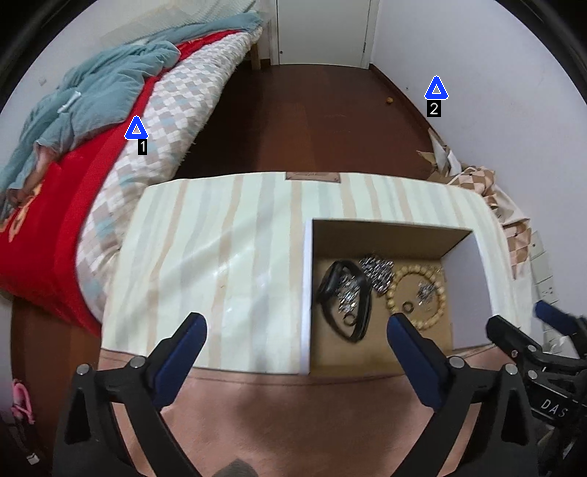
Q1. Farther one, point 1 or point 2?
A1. It would be point 2.

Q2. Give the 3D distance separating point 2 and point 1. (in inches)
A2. My estimate is 55.1 inches.

